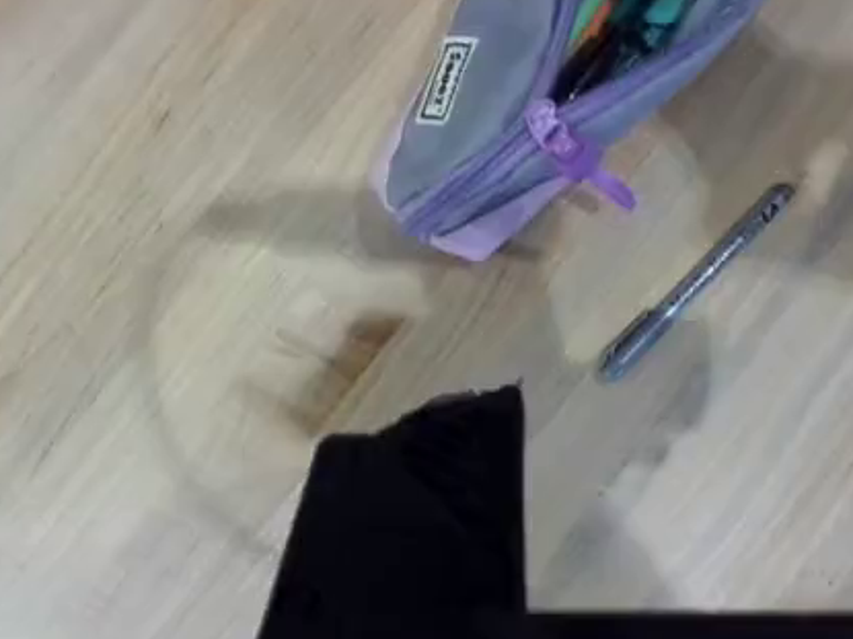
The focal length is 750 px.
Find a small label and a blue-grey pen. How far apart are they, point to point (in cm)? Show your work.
Small label: at (457, 46), depth ≈ 32.0 cm
Blue-grey pen: at (629, 346), depth ≈ 39.0 cm
Difference across the image ≈ 15.3 cm
Depth difference = 39.0 - 32.0 = 7.0 cm
Total distance = √(difference across the image² + depth difference²) = √(15.3² + 7.0²) = 16.8 cm
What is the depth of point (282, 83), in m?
0.36
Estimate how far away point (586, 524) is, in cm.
40.3
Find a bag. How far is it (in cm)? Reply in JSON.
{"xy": [494, 148], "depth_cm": 29.2}
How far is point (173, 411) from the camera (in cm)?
36.2
